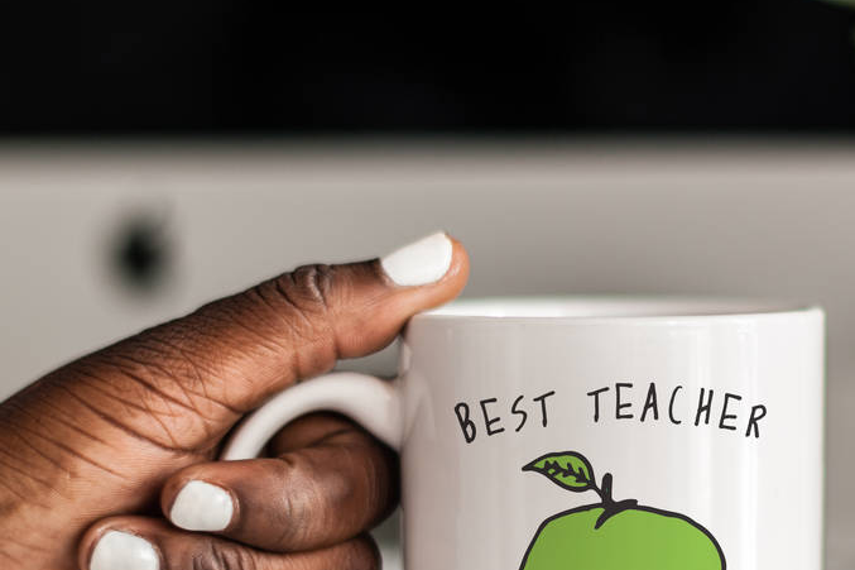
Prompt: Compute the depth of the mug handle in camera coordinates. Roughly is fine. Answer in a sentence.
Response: The depth of the mug handle is 43cm.

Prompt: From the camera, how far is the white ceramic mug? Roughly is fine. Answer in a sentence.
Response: The estimated depth of the white ceramic mug from the camera is 41cm.

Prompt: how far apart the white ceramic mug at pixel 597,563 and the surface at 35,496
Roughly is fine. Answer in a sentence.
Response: The distance separating the white ceramic mug at pixel 597,563 and the surface at 35,496 is roughly 10cm.

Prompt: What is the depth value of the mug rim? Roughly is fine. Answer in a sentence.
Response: The mug rim appears at a camera distance of 48cm.

